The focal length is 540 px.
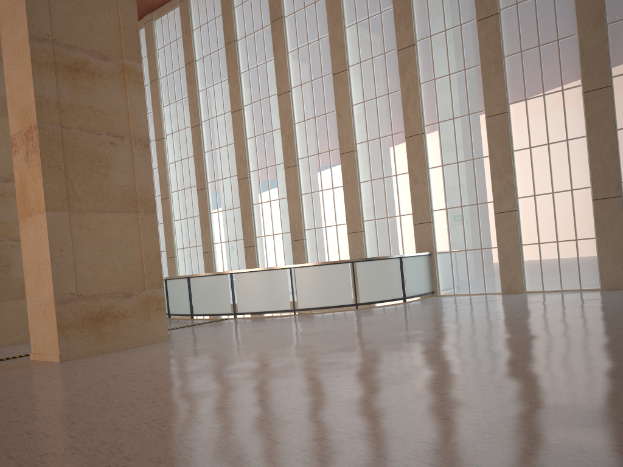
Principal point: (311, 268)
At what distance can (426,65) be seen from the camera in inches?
828

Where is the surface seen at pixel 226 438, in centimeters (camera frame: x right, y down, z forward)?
(-87, 174, 551)

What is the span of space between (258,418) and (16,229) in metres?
15.6

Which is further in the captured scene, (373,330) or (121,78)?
(121,78)

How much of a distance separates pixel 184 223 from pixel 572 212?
20777 mm

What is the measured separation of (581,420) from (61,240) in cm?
1159

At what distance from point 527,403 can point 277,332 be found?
9.02 metres

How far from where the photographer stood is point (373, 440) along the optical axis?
16.5 feet

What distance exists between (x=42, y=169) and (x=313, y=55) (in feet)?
50.6

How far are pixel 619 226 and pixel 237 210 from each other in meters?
17.7

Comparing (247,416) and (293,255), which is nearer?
(247,416)

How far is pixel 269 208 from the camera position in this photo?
2680cm

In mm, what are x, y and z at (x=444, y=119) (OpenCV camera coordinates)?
(5114, -5746, 20712)

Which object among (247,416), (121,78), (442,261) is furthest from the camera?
(442,261)

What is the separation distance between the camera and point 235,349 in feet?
39.0

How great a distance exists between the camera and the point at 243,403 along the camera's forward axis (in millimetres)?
6927

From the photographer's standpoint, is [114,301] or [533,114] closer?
[114,301]

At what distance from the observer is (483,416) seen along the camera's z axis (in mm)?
5455

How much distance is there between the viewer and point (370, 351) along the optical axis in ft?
32.5

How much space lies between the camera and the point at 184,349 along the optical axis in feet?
41.6

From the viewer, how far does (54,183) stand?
12.7 metres

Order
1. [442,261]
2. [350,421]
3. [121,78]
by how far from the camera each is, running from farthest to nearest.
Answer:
1. [442,261]
2. [121,78]
3. [350,421]

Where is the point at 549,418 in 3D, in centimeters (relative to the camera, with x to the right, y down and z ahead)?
(229, 144, 518)
